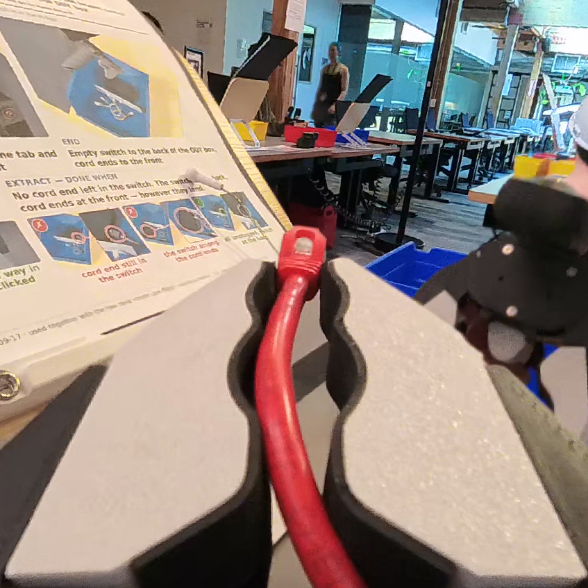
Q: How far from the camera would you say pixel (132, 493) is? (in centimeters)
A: 7.1
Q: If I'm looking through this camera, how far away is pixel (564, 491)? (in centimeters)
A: 7.1
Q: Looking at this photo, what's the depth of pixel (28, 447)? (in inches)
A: 3.1
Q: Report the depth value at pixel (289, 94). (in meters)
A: 4.774
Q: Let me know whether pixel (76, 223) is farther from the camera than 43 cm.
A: No.
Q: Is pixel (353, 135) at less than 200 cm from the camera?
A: No.
